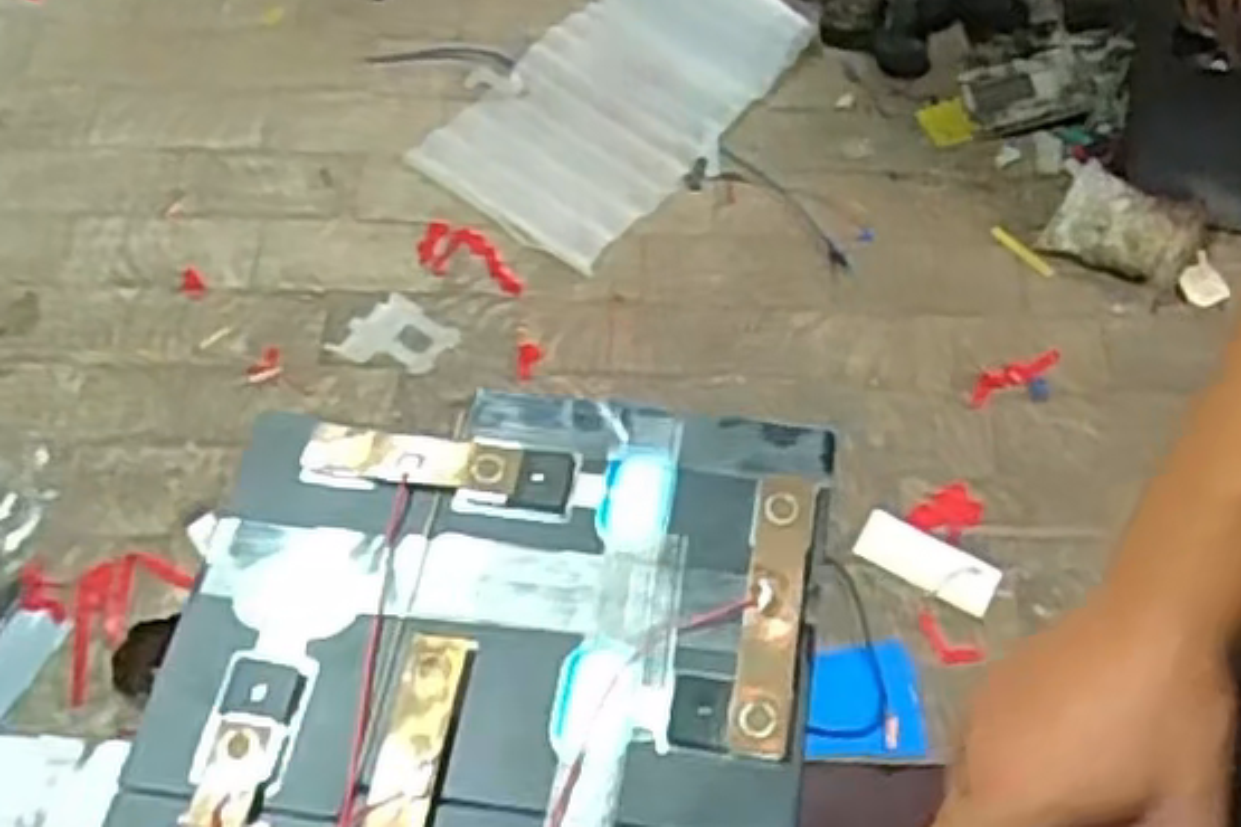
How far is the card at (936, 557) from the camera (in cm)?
149.0
